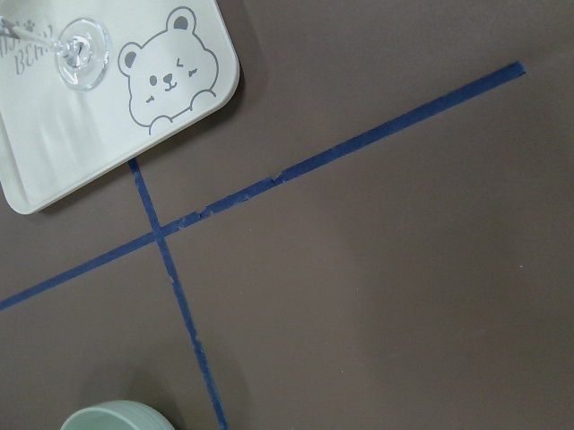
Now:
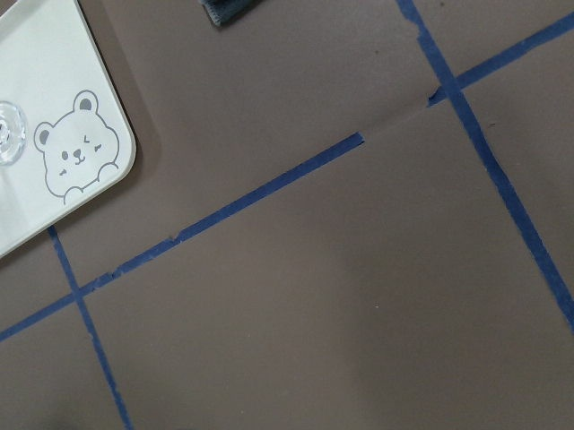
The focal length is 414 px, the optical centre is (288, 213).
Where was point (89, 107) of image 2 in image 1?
[185, 27]
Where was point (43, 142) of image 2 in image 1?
[129, 65]
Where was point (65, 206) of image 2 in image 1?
[151, 137]
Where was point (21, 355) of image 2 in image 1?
[91, 294]
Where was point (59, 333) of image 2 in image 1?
[135, 274]
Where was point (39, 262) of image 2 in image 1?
[117, 198]
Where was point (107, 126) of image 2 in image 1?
[205, 48]
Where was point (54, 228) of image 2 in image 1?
[135, 161]
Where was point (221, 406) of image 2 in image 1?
[317, 363]
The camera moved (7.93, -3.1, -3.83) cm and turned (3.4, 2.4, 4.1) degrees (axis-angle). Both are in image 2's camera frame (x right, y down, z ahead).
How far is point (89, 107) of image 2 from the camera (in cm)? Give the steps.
Match in image 1: (185, 27)
Lens distortion: small
Corrected for the turn = (185, 27) rotated by (-3.4, -2.4, -4.1) degrees = (157, 62)
Disparity in x = 157 - 89 = 68 px
Pixels from centre = 157 - 288 = -131 px
Depth = (focal length * move right - pixels from centre * move ahead) / disparity = (414 * 7.93 - (-131) * (-3.83)) / 68 = (3283.02 - 501.73) / 68 = 2781.29 / 68 = 40.9 cm
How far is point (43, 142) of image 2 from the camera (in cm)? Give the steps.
Match in image 1: (129, 65)
Lens distortion: small
Corrected for the turn = (129, 65) rotated by (-3.4, -2.4, -4.1) degrees = (103, 102)
Disparity in x = 103 - 43 = 60 px
Pixels from centre = 103 - 288 = -185 px
Depth = (focal length * move right - pixels from centre * move ahead) / disparity = (414 * 7.93 - (-185) * (-3.83)) / 60 = (3283.02 - 708.55) / 60 = 2574.47 / 60 = 42.9 cm
